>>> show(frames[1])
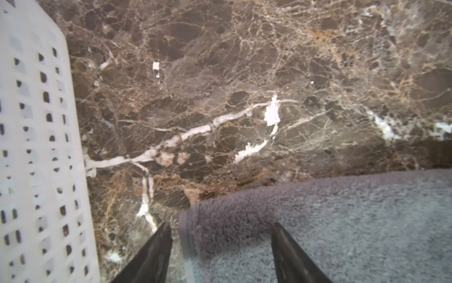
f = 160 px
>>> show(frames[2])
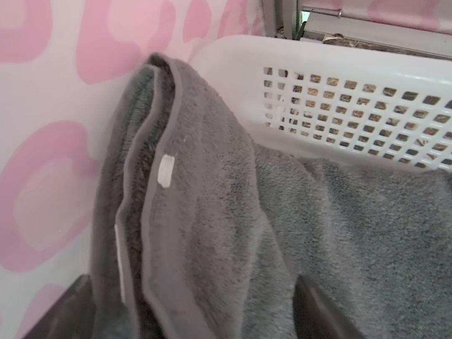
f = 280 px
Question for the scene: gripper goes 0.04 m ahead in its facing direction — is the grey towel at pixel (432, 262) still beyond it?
Yes.
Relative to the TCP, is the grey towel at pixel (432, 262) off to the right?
Yes.
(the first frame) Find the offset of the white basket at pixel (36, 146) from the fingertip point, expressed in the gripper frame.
The white basket at pixel (36, 146) is 0.109 m to the left, 0.042 m up and 0.023 m forward.
